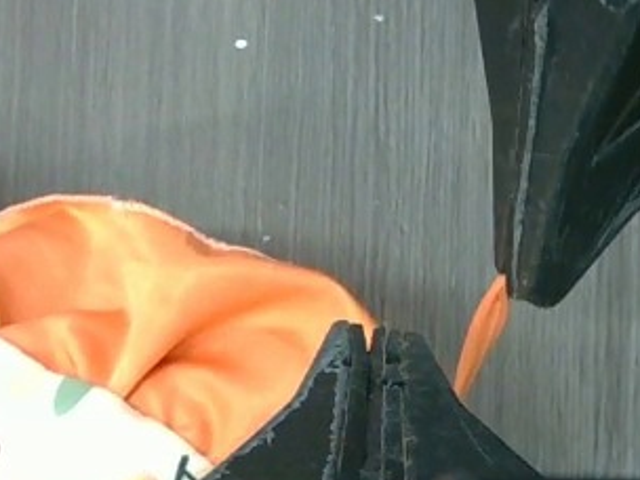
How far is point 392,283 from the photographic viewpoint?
0.333 metres

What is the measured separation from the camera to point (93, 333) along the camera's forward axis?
0.779 ft

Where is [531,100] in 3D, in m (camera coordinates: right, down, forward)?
(0.038, -0.025, 0.160)

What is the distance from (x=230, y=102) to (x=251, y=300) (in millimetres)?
169

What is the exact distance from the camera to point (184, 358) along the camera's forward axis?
0.733ft

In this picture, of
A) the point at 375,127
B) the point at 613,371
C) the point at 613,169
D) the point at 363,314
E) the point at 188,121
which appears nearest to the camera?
the point at 613,169

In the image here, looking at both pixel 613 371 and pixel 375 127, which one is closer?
pixel 613 371

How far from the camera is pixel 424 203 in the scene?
0.329 metres

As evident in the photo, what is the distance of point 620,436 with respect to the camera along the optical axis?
28.8cm

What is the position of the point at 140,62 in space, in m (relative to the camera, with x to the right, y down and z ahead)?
(-0.077, -0.077, 0.401)

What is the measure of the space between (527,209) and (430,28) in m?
0.175

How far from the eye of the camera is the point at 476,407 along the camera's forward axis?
31.3 cm

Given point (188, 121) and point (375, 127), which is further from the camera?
point (188, 121)

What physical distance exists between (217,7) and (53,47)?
9.1 cm

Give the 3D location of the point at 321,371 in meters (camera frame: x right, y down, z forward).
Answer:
(0.000, 0.017, 0.122)

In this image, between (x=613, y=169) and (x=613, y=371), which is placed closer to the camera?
(x=613, y=169)

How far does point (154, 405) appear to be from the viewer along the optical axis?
21.5cm

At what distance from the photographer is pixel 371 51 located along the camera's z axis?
345 millimetres

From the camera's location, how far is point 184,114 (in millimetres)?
386

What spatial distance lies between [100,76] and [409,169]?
0.158 meters

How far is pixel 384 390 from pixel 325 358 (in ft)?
0.051

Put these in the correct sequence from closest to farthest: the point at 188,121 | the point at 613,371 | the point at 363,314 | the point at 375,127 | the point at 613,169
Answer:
the point at 613,169 < the point at 363,314 < the point at 613,371 < the point at 375,127 < the point at 188,121

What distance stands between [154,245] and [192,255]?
10 millimetres
